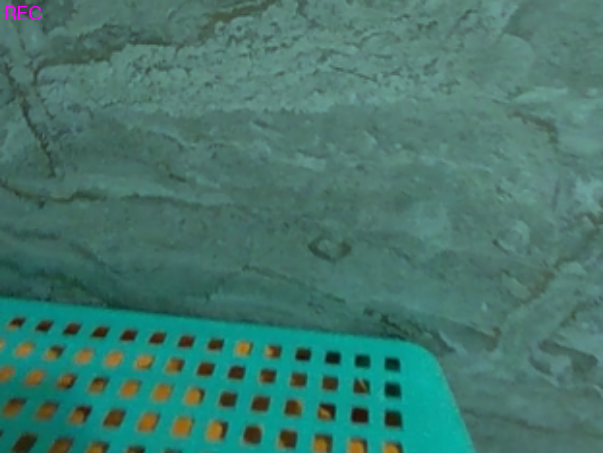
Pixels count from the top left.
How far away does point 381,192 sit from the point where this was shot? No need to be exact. 8 inches
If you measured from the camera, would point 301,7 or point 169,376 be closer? Point 301,7
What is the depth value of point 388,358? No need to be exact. 9 inches
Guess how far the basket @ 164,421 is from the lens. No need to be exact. 8 inches
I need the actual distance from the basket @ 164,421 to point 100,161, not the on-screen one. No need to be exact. 3 inches
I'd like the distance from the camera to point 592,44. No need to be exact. 7 inches
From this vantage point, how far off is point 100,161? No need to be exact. 8 inches
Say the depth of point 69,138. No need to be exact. 8 inches
